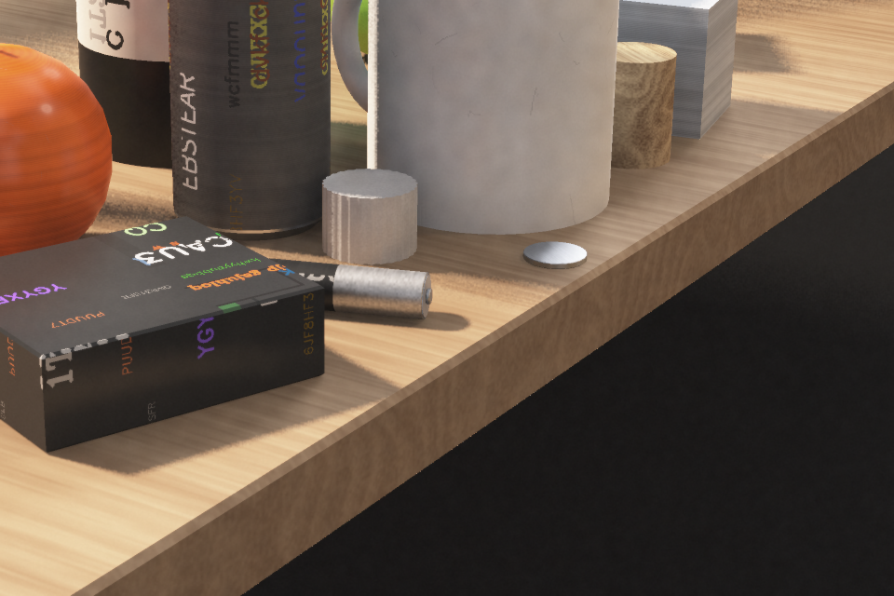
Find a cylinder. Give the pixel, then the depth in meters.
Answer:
(643,105), 0.767 meters

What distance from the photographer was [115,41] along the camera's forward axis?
2.470ft

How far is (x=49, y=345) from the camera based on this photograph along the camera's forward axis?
1.767ft

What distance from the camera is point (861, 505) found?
1.270 meters

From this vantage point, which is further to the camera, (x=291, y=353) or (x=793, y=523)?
(x=793, y=523)

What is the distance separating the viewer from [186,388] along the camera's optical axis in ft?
1.848

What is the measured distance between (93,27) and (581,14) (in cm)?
18.5

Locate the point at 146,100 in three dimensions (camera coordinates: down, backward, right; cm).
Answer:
(-7.1, -75.6, -10.8)

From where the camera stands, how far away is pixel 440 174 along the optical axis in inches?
27.62

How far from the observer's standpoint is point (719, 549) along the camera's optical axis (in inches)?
52.50

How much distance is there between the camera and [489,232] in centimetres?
70.5

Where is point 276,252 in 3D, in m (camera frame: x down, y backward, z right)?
(-0.015, -0.685, -0.056)

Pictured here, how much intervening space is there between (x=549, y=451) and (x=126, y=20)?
0.687m

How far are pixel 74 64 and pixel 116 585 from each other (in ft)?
1.473

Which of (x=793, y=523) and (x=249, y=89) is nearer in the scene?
(x=249, y=89)

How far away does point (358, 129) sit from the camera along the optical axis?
0.815 meters

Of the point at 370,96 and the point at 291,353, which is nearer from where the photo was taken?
the point at 291,353

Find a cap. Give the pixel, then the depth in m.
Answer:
(370, 216), 0.670 m

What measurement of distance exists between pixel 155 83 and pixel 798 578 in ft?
2.267
